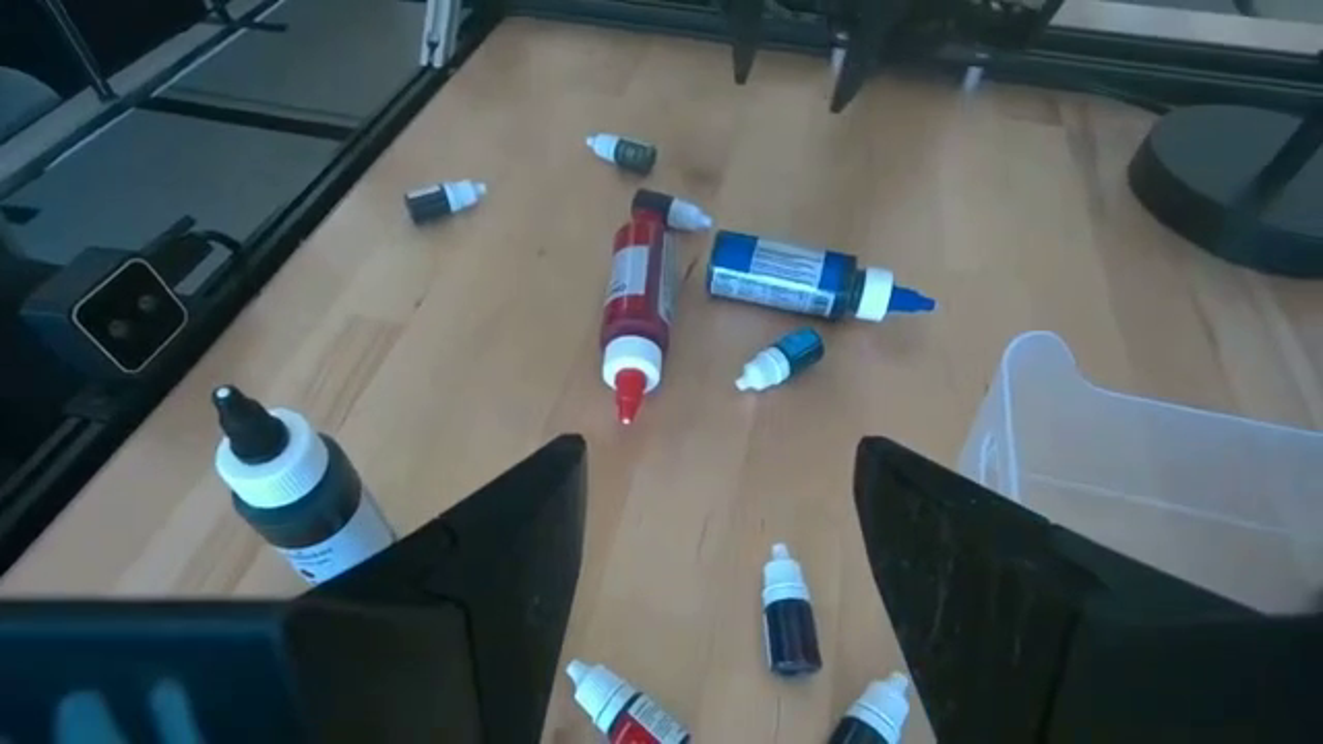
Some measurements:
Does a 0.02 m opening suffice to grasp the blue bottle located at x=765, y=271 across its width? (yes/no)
no
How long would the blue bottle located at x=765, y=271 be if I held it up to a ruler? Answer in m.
about 0.118 m
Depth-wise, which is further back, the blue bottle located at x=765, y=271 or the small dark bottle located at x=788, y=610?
the blue bottle
